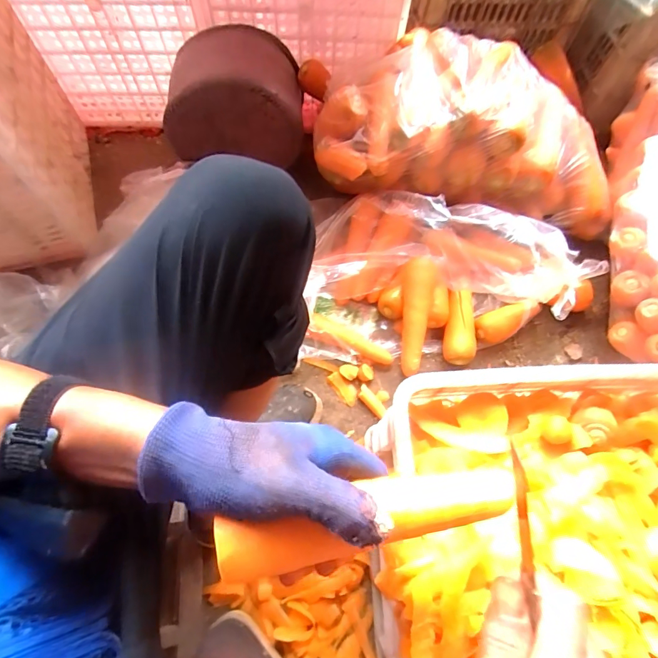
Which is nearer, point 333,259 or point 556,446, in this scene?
point 556,446

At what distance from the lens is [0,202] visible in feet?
1.904

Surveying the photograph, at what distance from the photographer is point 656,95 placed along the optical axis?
0.657m

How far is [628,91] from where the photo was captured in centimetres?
74.3

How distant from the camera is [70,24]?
2.101 feet

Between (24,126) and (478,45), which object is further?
(478,45)

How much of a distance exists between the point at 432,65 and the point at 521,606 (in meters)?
0.724

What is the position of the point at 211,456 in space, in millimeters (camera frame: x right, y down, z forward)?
(-67, 73, 236)

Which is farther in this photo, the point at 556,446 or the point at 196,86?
the point at 196,86

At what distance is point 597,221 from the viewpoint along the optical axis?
0.723 meters

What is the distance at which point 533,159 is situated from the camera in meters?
0.650

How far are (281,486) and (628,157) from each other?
0.807 m

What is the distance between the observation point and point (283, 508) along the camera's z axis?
226mm

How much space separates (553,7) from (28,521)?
988 mm

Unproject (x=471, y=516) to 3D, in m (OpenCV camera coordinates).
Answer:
(0.090, 0.117, 0.256)

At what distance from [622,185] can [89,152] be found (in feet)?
3.273

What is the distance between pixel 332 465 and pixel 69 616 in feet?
0.725

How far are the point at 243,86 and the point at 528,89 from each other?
458 mm

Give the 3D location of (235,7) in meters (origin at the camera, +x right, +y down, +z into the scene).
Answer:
(-0.145, -0.500, 0.638)

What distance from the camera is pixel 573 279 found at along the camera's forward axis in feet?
2.169

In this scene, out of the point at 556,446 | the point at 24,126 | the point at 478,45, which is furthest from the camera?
the point at 478,45

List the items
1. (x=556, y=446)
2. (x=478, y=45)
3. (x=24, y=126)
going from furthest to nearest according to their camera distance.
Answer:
(x=478, y=45) → (x=24, y=126) → (x=556, y=446)

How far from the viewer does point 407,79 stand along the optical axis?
64.1cm
